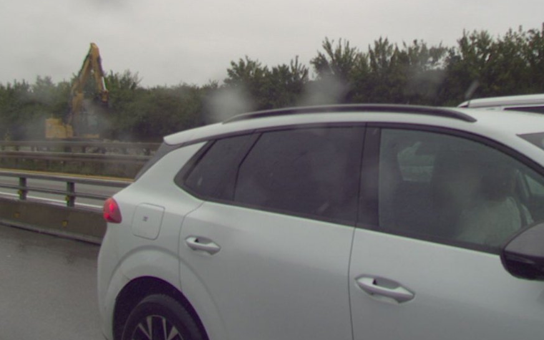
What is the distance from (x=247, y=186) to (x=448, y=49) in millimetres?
40220

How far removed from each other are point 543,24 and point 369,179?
37.8 m

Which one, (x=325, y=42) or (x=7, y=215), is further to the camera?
(x=325, y=42)

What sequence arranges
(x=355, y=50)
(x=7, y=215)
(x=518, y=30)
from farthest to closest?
(x=355, y=50) → (x=518, y=30) → (x=7, y=215)

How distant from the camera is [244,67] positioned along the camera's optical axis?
55.7 metres

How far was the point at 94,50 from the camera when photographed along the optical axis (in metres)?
46.6

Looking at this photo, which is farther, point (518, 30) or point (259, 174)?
point (518, 30)

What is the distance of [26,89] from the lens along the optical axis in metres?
78.2

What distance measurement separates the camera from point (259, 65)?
178ft

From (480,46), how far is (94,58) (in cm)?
2774

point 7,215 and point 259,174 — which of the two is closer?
point 259,174

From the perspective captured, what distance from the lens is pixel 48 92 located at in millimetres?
77038

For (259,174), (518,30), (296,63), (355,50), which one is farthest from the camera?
(296,63)

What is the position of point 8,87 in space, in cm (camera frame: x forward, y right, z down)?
(7951, -3341, -1031)

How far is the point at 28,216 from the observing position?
9.83 metres

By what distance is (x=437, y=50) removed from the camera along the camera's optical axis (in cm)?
4224

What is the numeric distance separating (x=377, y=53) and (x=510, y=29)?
9577 millimetres

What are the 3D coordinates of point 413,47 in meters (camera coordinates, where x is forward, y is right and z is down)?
(44.63, 10.31, -8.71)

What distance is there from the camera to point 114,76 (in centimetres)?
6710

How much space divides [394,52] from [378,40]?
4.77ft

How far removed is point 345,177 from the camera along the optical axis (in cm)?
314

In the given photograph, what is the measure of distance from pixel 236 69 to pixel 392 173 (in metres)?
52.3

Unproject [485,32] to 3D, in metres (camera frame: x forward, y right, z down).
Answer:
(40.35, 14.16, -8.86)
